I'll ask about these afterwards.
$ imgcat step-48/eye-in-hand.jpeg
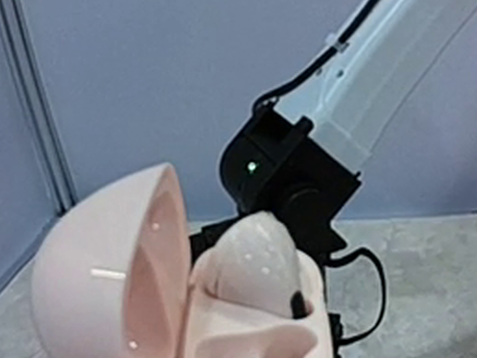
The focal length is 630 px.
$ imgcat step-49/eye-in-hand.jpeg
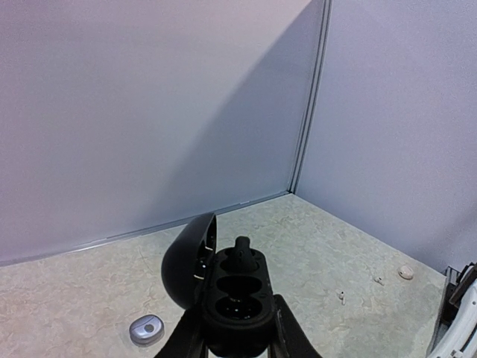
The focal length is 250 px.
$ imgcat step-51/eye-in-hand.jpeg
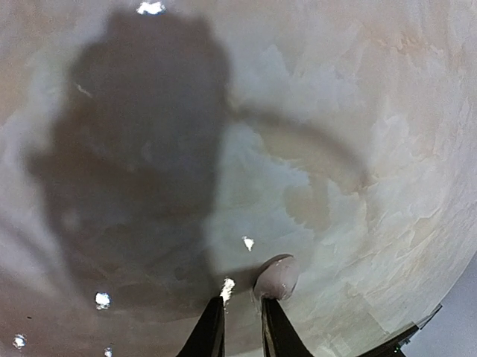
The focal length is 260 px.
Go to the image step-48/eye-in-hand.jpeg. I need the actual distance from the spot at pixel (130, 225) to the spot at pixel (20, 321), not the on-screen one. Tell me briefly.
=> About 73.7 cm, straight-line.
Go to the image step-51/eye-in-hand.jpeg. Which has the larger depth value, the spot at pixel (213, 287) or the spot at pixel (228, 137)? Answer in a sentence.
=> The spot at pixel (213, 287) is further.
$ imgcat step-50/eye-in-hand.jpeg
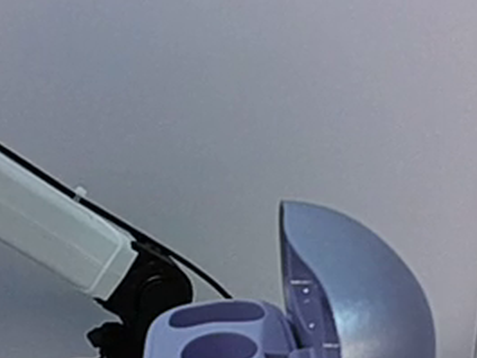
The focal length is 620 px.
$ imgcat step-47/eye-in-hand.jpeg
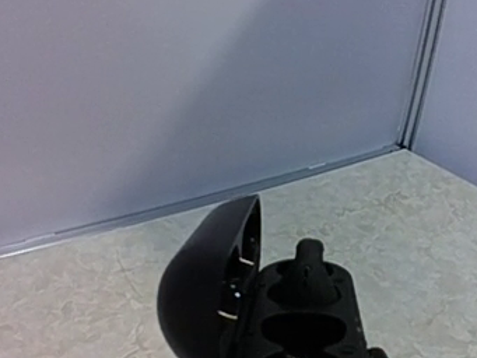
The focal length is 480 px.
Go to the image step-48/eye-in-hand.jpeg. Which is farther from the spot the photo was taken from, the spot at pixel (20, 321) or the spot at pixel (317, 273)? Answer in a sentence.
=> The farther one is the spot at pixel (20, 321).
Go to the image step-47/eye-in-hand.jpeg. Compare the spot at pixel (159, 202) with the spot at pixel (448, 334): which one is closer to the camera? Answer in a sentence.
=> The nearer one is the spot at pixel (448, 334).
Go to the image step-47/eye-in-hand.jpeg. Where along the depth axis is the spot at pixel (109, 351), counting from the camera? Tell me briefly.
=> 47.5 cm or so.
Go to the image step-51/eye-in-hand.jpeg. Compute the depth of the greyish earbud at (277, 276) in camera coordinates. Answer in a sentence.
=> I'd estimate 9.2 cm.
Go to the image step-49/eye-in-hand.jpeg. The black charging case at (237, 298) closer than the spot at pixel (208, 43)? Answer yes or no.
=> yes
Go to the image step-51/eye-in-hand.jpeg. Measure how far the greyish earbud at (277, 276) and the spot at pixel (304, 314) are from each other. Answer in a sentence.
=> The distance is about 5.2 cm.
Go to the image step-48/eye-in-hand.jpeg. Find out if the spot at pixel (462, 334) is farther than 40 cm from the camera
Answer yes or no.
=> yes
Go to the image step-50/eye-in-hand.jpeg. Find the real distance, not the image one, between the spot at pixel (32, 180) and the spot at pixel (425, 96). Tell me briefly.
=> Approximately 46.9 cm.
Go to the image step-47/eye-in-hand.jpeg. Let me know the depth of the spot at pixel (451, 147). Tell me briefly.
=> Depth: 97.3 cm.
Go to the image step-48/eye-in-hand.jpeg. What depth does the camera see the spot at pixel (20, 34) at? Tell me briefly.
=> Somewhere near 90.1 cm.
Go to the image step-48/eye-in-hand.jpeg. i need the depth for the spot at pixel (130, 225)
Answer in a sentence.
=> It's about 7.8 cm away.
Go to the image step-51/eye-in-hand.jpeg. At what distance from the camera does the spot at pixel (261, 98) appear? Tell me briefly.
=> Roughly 6.3 cm from the viewpoint.
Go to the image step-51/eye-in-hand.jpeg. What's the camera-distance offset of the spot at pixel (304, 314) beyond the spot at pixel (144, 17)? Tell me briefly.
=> 7.7 cm farther.
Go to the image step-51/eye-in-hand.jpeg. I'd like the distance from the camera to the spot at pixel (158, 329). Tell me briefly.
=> Roughly 9.0 cm from the viewpoint.
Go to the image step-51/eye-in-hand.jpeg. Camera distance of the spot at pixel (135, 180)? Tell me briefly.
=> Looks like 6.1 cm.
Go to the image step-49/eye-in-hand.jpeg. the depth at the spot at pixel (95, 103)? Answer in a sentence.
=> It's about 47.8 cm away.
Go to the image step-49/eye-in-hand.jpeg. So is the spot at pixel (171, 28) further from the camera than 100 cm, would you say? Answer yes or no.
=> no
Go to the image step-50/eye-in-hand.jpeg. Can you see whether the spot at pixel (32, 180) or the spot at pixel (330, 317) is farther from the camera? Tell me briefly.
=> Looks like the spot at pixel (32, 180).
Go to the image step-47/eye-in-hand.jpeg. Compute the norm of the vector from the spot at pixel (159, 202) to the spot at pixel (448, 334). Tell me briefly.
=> Close to 45.8 cm.
